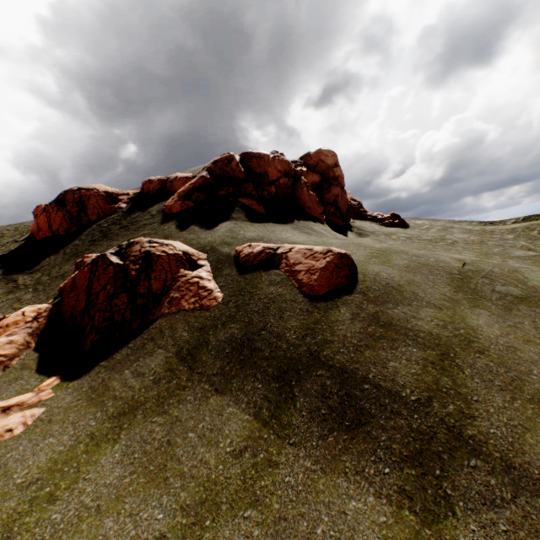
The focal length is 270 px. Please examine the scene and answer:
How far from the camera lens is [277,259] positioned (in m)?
11.2

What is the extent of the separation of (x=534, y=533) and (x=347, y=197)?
1137 inches

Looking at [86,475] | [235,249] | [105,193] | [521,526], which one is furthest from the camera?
[105,193]

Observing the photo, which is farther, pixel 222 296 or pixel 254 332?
pixel 222 296

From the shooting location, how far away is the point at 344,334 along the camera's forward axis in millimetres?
7742

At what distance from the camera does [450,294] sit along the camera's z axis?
33.2 ft

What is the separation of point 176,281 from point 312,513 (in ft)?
27.7

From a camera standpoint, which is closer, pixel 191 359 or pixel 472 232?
pixel 191 359

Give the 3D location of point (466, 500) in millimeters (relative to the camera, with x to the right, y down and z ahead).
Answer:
(3386, 3983, 4660)

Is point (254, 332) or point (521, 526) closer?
point (521, 526)

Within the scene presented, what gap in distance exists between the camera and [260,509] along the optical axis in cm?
483

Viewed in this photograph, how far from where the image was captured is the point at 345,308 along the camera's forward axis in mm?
8594

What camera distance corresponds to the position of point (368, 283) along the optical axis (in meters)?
9.59

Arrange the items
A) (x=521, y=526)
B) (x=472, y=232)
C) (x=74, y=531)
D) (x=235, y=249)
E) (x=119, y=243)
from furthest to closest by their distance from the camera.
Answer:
(x=472, y=232)
(x=119, y=243)
(x=235, y=249)
(x=74, y=531)
(x=521, y=526)

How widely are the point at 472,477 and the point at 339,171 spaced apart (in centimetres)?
2773

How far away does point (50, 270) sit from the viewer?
1566 cm

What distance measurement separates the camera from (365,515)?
465 cm

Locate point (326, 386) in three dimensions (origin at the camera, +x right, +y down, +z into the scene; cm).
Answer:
(140, 285, 662)

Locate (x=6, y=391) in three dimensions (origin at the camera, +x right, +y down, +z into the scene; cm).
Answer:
(-775, 358, 794)

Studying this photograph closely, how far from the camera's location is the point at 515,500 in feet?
15.1

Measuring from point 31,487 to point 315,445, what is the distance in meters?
5.81

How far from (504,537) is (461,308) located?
6534 mm

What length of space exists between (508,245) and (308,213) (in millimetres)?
16910
